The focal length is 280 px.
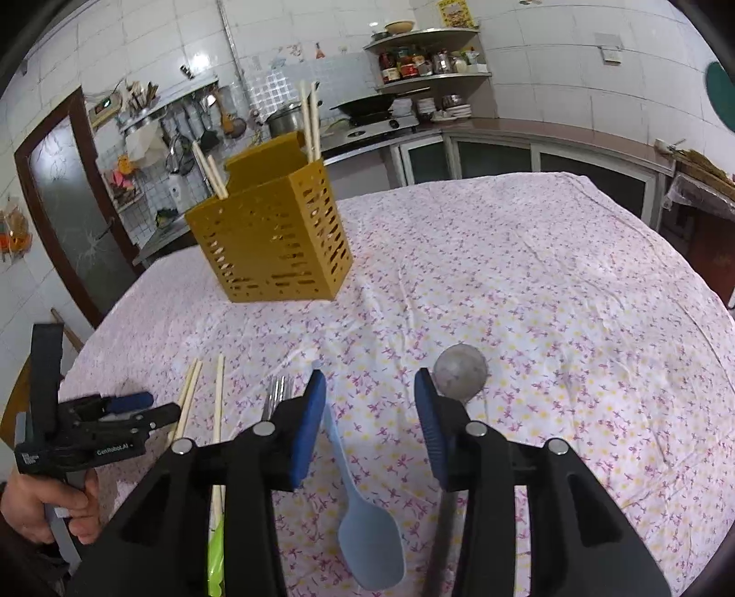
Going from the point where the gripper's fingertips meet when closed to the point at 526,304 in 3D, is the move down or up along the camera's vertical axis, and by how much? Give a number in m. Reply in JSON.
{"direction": "up", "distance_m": 0.035}

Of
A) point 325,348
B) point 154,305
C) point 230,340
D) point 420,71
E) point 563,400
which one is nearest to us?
point 563,400

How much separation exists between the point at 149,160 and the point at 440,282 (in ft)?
4.998

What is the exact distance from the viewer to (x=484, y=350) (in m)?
0.191

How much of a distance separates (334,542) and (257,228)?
26.1cm

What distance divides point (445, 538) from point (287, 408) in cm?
10.7

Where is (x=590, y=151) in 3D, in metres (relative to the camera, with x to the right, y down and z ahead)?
(0.757, -0.515, 0.636)

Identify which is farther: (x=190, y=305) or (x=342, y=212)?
(x=342, y=212)

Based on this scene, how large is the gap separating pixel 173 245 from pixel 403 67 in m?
1.631

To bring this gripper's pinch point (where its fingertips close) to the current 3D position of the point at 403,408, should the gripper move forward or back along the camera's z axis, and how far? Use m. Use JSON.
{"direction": "forward", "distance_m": 0.044}

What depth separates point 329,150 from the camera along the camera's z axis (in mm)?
1102

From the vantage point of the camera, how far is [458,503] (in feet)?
0.378

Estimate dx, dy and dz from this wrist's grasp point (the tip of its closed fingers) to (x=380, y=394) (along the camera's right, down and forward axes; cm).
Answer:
(0.7, 2.7, 5.7)

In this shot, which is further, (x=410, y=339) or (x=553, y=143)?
(x=553, y=143)

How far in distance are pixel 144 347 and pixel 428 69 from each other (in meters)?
1.896

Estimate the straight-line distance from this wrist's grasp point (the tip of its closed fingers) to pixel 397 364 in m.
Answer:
0.076

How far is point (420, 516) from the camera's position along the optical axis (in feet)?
0.379

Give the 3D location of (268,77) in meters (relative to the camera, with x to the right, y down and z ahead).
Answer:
(-0.563, -1.272, 1.155)

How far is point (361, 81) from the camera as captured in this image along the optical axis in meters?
1.424

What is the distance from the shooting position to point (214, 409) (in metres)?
0.204

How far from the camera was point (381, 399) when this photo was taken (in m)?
0.183

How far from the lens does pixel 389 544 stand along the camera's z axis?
0.106 metres

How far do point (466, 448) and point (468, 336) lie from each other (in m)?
0.145

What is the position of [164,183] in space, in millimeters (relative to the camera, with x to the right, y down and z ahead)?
(-1129, -658, 1161)

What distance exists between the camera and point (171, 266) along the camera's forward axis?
0.535 metres

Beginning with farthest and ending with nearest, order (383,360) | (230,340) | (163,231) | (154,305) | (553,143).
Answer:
(163,231)
(553,143)
(154,305)
(230,340)
(383,360)

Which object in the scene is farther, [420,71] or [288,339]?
[420,71]
